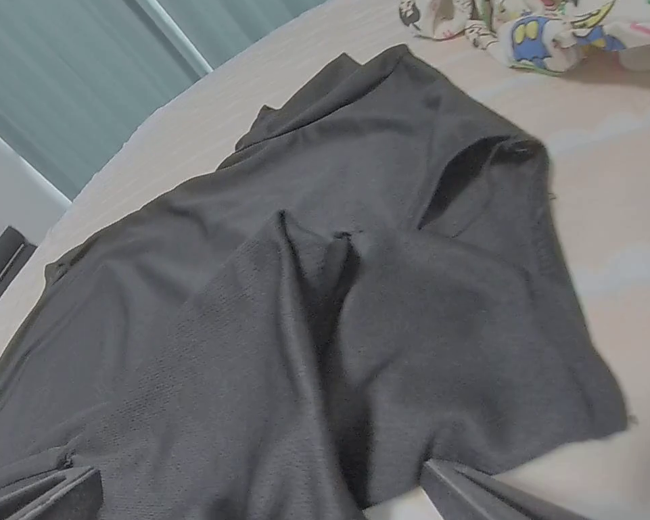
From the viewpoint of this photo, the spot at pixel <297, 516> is 10 centimeters away.
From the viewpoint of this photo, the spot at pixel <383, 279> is 15 centimeters away.
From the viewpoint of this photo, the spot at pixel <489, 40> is 24 centimeters away.
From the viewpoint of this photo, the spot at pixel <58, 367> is 25 centimeters away.
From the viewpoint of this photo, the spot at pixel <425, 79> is 22 centimeters away.
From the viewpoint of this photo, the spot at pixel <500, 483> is 7 centimeters away.
